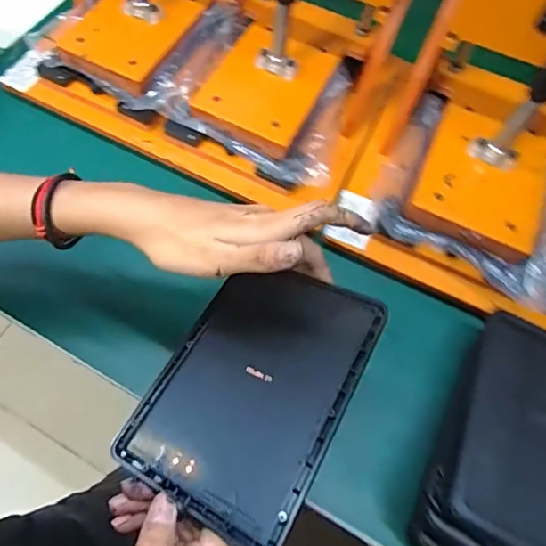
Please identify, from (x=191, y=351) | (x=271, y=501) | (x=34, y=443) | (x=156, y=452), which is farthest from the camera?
(x=34, y=443)

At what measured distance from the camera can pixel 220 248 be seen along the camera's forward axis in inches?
11.87

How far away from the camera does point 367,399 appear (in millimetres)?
426

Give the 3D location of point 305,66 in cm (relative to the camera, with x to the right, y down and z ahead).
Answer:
(3.4, -22.0, 49.8)

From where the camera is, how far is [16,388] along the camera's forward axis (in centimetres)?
111.7

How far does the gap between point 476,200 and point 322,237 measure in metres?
0.139

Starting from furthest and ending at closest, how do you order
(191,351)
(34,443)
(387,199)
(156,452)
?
(34,443) → (387,199) → (191,351) → (156,452)

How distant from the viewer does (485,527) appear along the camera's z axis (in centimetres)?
34.0

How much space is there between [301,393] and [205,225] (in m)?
0.119

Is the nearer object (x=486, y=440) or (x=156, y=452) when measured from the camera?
(x=156, y=452)

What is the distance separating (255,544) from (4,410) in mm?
1010

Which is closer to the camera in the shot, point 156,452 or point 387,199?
point 156,452

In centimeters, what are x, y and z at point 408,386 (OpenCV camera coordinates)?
(10.9, 8.7, 42.9)

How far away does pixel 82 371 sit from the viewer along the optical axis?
1132 millimetres

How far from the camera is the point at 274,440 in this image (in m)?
0.307

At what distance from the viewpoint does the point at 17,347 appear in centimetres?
115.9

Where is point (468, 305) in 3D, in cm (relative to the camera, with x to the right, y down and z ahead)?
(17.0, 2.3, 45.4)

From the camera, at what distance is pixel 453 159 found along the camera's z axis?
46.0 centimetres

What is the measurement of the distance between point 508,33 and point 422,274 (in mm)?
214

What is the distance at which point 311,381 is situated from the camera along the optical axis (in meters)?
0.322

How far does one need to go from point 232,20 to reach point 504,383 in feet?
1.418

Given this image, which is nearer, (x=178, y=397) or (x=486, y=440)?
(x=178, y=397)

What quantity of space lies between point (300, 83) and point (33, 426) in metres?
0.937
